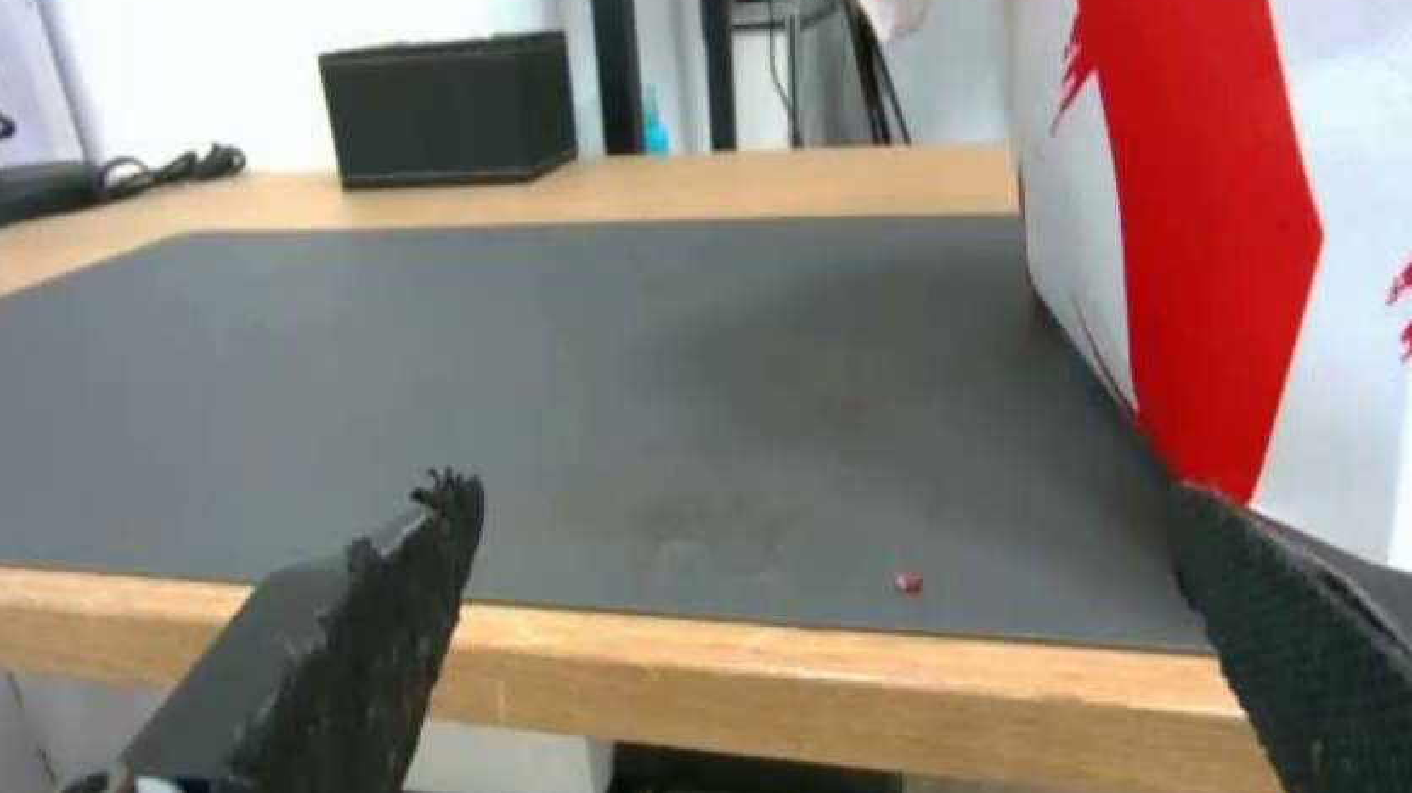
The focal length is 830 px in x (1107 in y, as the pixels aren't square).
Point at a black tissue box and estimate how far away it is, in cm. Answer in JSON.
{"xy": [446, 111], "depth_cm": 77.2}
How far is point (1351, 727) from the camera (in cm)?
8.8
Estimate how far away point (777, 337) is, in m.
0.43
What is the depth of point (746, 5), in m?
1.94
